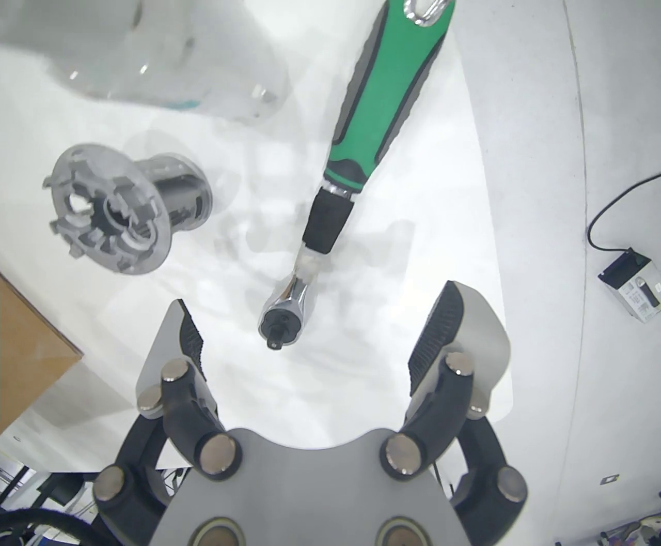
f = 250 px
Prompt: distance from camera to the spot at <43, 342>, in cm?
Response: 22

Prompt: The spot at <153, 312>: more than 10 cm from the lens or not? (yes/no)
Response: yes

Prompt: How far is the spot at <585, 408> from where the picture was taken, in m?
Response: 1.01

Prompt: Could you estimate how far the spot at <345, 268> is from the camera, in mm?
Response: 164

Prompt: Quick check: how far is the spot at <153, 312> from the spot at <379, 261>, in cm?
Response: 18

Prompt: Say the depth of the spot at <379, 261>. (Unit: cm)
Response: 16

